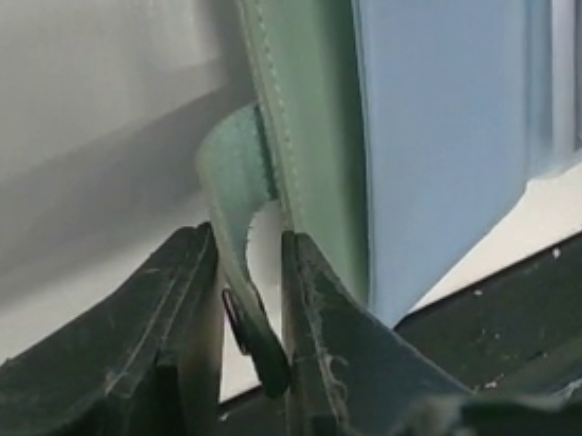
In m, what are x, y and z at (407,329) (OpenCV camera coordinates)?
(0.032, 0.030, 0.229)

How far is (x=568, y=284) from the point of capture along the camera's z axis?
0.857ft

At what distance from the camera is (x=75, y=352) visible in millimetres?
88

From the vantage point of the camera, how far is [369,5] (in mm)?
136

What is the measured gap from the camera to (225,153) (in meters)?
0.141

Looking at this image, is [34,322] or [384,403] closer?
[384,403]

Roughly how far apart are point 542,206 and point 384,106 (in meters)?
0.102

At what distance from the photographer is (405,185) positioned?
0.162 m

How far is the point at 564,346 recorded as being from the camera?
0.910 feet

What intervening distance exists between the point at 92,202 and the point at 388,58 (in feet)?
0.201

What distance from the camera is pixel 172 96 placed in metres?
0.153

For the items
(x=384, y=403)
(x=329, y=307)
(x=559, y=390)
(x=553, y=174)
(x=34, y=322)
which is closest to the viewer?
(x=384, y=403)

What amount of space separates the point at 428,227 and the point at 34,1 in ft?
0.294

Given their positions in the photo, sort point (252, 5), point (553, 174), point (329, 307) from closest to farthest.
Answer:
point (329, 307), point (252, 5), point (553, 174)

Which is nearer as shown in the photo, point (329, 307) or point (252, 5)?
point (329, 307)

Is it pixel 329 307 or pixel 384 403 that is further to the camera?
pixel 329 307

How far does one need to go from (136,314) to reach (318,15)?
0.063 m

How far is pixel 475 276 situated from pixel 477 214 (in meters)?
0.051

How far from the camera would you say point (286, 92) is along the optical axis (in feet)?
0.458

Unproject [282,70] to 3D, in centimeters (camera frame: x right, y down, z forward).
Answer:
(-0.1, -2.5, 13.7)

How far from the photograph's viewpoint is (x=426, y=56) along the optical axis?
15.2 centimetres

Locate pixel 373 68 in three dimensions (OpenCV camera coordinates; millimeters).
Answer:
(14, -26, 142)

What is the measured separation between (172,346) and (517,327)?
183mm
